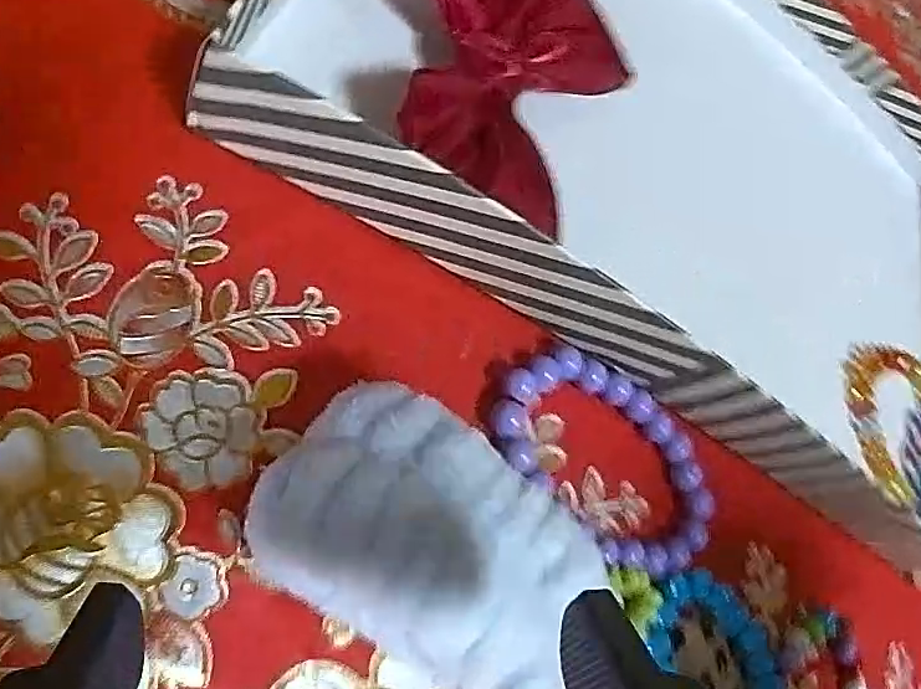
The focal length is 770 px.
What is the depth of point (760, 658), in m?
0.200
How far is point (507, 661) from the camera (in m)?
0.150
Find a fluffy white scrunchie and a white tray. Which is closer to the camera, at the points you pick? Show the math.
Fluffy white scrunchie: pixel (397, 523), depth ≈ 14.4 cm
White tray: pixel (763, 209), depth ≈ 25.6 cm
Depths: 14.4 < 25.6
Answer: fluffy white scrunchie
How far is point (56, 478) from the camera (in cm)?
15.9
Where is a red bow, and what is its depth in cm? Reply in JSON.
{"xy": [542, 35], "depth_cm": 20.9}
